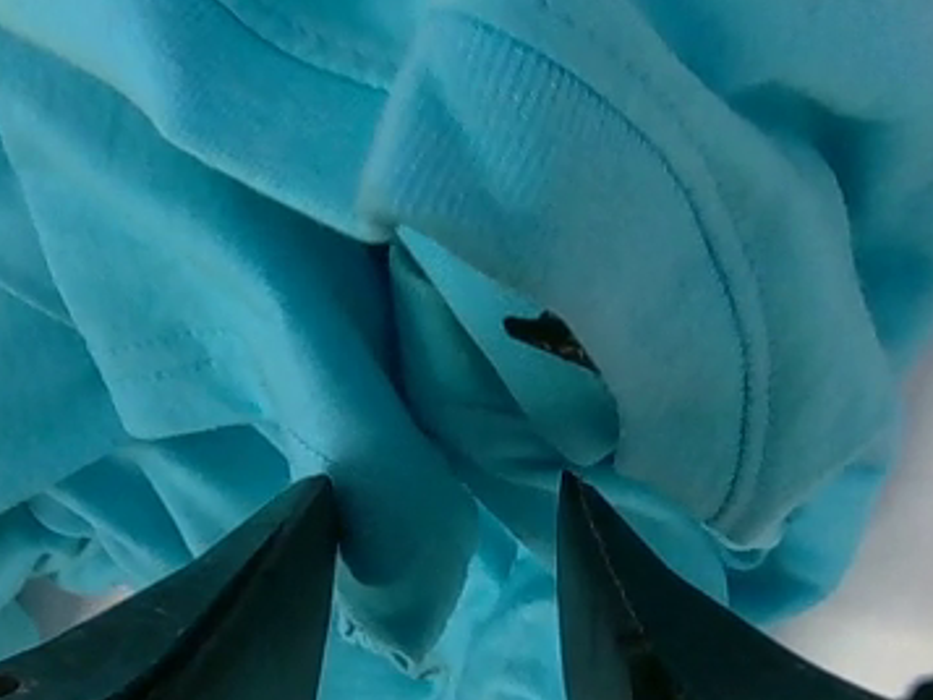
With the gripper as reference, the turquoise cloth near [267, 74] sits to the left.
